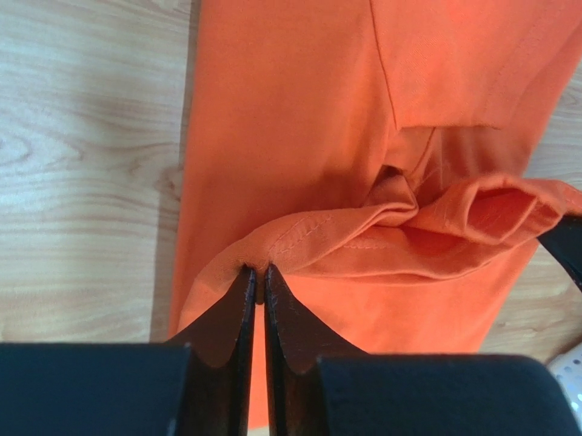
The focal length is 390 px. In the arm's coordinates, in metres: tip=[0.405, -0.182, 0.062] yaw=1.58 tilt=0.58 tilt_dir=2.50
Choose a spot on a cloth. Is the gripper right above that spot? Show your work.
Cloth: pixel (373, 103)
Where the gripper would land: (230, 231)
Gap right in the image ≈ 0.070 m
Gap up in the image ≈ 0.054 m
Image right, in the arm's axes = (cos(yaw), sin(yaw)) = (cos(1.58), sin(1.58)) = (-0.009, 1.000)
Image up, in the arm's axes = (-sin(yaw), cos(yaw)) = (-1.000, -0.009)
Move = gap right × image right + gap up × image up = 0.070 × (-0.009, 1.000) + 0.054 × (-1.000, -0.009) = (-0.055, 0.070) m
New position = tip + move = (0.405, -0.182) + (-0.055, 0.070) = (0.350, -0.112) m
Distance to move = √((-0.055)² + 0.070²) = 0.089 m
Lined up (within 0.02 m)? 0.089 ≥ 0.02, so no
